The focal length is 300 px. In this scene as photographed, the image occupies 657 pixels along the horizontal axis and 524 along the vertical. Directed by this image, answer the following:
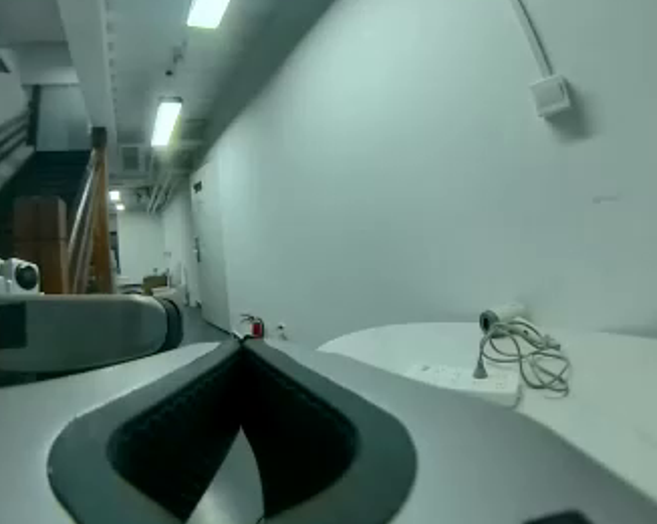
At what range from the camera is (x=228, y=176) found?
2.602 meters

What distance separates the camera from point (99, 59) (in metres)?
1.273

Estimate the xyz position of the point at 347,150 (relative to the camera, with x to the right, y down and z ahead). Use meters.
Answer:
(0.102, -0.502, 1.340)

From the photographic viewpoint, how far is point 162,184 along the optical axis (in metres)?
3.607

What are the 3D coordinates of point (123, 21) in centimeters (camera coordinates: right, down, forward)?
(-125.6, -151.0, 122.4)

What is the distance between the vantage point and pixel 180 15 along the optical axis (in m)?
1.357

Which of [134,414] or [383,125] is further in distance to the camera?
[383,125]

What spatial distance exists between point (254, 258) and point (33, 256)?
167.4cm

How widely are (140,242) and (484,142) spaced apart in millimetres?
4414

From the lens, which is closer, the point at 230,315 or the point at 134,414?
the point at 134,414

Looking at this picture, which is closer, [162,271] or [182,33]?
[182,33]

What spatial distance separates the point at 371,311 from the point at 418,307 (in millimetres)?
258

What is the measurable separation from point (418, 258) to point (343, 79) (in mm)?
855

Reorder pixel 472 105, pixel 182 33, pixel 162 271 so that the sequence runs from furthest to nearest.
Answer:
1. pixel 162 271
2. pixel 182 33
3. pixel 472 105

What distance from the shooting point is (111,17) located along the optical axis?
3.756ft

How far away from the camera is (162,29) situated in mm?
1423

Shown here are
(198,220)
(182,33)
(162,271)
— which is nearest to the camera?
(182,33)

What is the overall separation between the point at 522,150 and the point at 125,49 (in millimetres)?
2436

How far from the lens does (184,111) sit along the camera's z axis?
8.887 ft

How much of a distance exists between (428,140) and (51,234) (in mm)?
1314

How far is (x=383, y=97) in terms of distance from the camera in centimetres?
110.7

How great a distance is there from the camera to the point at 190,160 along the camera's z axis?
138.59 inches

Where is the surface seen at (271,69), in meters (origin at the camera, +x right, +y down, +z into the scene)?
(-0.339, -1.284, 1.739)
